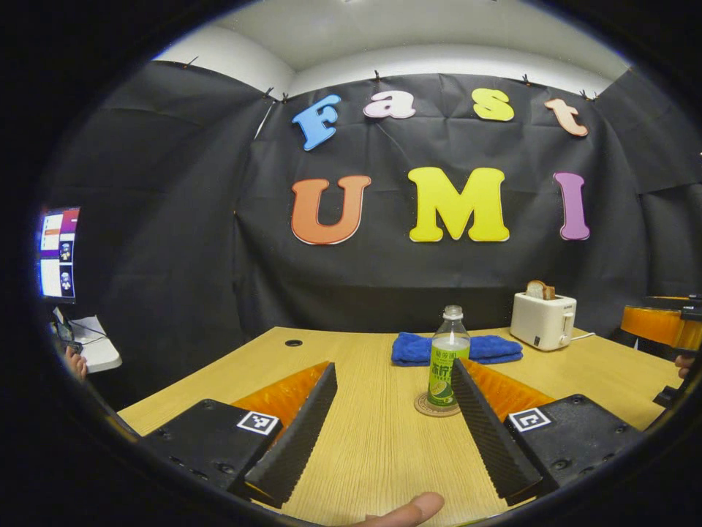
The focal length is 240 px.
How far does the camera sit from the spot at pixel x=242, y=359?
About 50.1 cm

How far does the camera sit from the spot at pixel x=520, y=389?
About 7.9 cm

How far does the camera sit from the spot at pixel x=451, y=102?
About 69.4 cm

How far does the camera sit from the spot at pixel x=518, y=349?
About 41.9 cm

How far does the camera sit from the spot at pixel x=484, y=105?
About 64.5 cm

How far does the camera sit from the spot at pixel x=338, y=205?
About 79.6 cm

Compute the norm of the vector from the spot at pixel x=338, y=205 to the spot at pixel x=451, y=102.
About 70.6 cm

